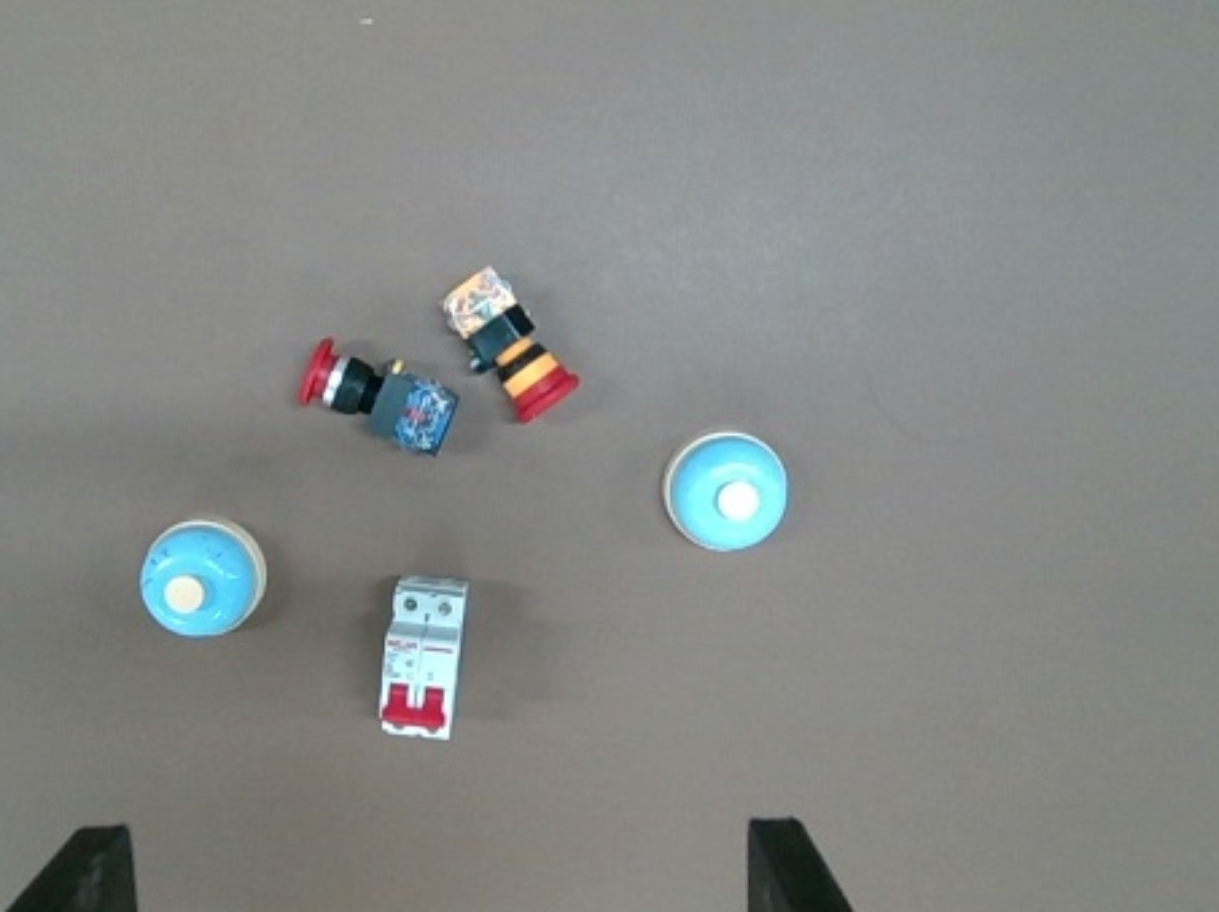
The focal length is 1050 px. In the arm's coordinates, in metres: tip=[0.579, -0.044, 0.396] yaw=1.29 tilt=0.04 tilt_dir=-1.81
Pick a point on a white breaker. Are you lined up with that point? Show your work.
White breaker: at (423, 644)
Where the gripper would land: (512, 484)
Error right in the image: about -0.042 m
Error up in the image: about -0.069 m
Image right, in the arm's axes = (cos(yaw), sin(yaw)) = (cos(1.29), sin(1.29)) = (0.277, 0.961)
Image up, in the arm's axes = (-sin(yaw), cos(yaw)) = (-0.961, 0.277)
Move = error right * image right + error up * image up = -0.042 * (0.277, 0.961) + (-0.069) * (-0.961, 0.277) = (0.055, -0.059) m
New position = tip + move = (0.579, -0.044) + (0.055, -0.059) = (0.634, -0.103) m
Distance to move = sqrt(0.055^2 + (-0.059)^2) = 0.081 m
Lined up (within 0.02 m)? 0.081 >= 0.02, so no
